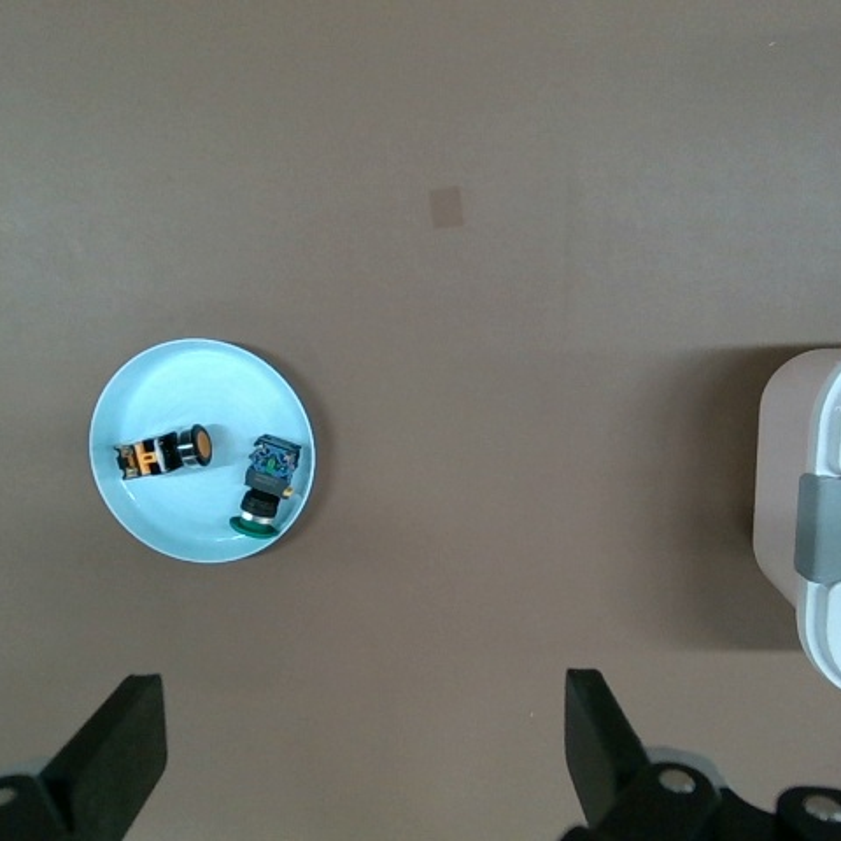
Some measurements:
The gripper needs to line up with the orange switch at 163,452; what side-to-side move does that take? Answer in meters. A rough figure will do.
left 0.18 m
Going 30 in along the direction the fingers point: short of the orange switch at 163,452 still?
no
